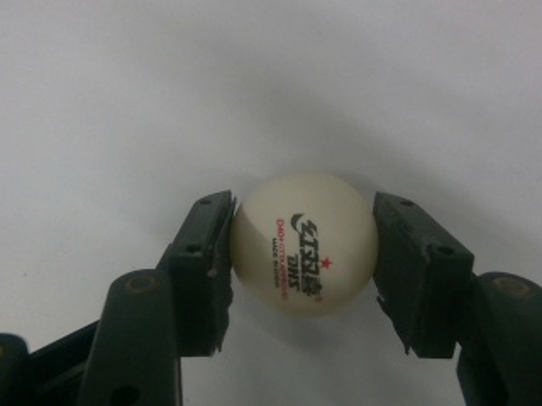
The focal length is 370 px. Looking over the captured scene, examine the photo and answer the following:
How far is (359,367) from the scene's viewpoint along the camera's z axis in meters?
0.122

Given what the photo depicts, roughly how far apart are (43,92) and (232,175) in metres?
0.074

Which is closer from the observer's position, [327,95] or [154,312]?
[154,312]

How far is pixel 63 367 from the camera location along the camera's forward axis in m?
0.061

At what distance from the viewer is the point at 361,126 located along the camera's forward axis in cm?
13.1

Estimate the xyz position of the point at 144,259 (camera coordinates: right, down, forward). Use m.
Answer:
(-0.043, 0.019, 0.124)

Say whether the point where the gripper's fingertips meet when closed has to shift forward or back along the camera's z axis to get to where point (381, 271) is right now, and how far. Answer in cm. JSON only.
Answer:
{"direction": "back", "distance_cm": 2.9}

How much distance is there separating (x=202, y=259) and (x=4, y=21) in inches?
5.20

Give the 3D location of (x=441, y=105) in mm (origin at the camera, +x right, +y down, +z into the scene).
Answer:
(61, -35, 133)

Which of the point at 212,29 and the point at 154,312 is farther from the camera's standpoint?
the point at 212,29

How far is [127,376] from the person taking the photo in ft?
0.151

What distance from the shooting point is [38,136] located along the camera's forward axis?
0.417ft

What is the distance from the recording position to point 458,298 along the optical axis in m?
0.069

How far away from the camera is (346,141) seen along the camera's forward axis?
0.427ft

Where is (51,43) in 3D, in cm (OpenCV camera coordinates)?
(-7.9, -5.8, 13.1)

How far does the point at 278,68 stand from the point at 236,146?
1.28 inches

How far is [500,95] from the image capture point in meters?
0.134

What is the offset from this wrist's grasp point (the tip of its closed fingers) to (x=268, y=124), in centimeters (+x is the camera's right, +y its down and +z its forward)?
(-0.8, -3.4, 1.8)

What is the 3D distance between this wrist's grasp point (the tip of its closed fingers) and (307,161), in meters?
0.027

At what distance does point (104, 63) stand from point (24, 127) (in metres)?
0.036

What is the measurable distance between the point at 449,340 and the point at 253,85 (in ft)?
0.329

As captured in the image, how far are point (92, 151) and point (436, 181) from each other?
12.1 centimetres

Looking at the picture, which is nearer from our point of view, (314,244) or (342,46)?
(314,244)

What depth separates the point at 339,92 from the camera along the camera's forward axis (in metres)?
0.132

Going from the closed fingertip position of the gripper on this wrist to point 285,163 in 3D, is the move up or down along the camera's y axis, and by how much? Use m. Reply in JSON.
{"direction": "up", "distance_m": 0.020}
